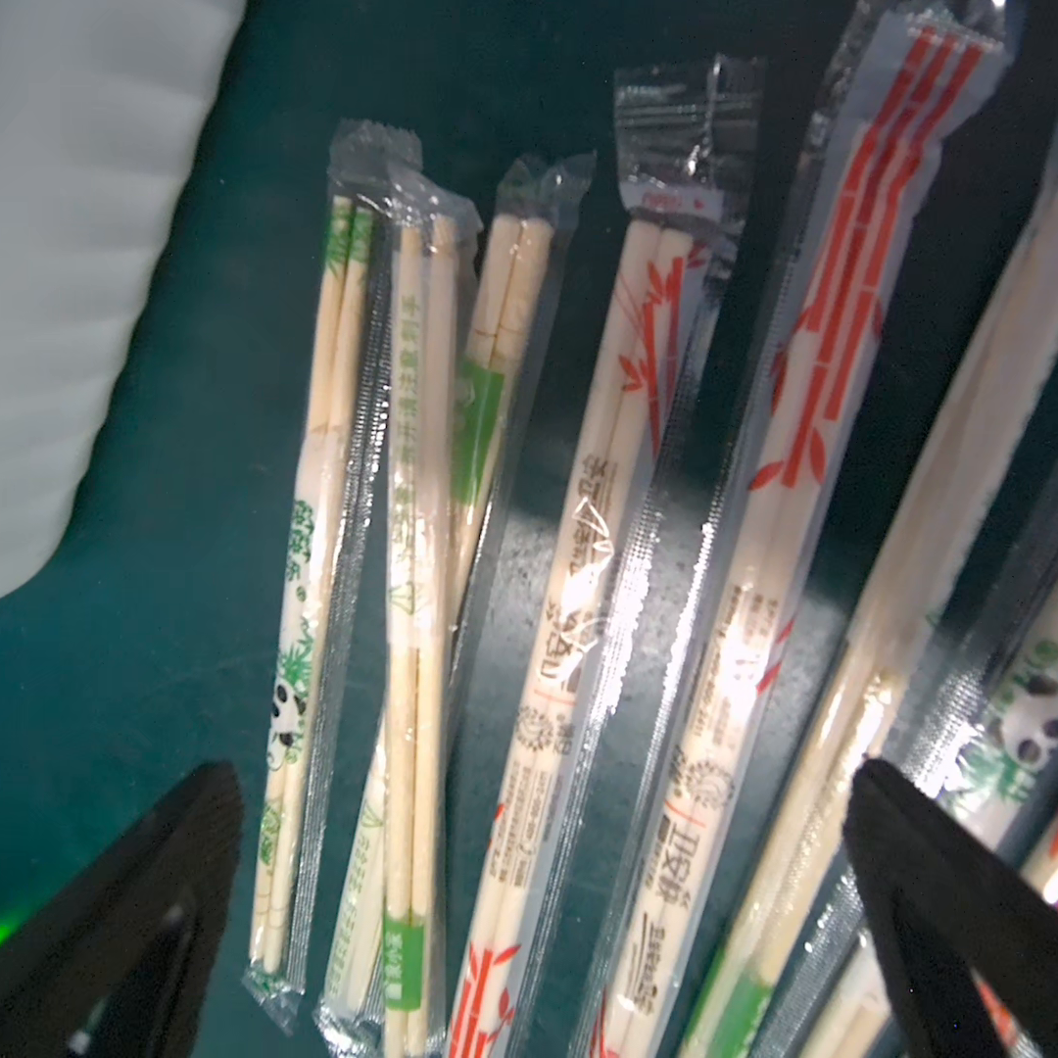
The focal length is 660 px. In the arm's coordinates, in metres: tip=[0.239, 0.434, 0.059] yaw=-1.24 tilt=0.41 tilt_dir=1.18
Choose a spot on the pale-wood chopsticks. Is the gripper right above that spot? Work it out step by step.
Pale-wood chopsticks: at (593, 535)
Where the gripper would land: (596, 666)
Gap right in the image: about -0.002 m
Gap up in the image: about 0.026 m
Image right, in the arm's axes = (cos(yaw), sin(yaw)) = (cos(-1.24), sin(-1.24)) = (0.325, -0.946)
Image up, in the arm's axes = (-sin(yaw), cos(yaw)) = (0.946, 0.325)
Move = gap right * image right + gap up * image up = -0.002 * (0.325, -0.946) + 0.026 * (0.946, 0.325) = (0.024, 0.010) m
New position = tip + move = (0.239, 0.434) + (0.024, 0.010) = (0.263, 0.444) m
Length of the move = sqrt(0.024^2 + 0.010^2) = 0.026 m
Lined up (within 0.02 m)? 0.026 >= 0.02, so no
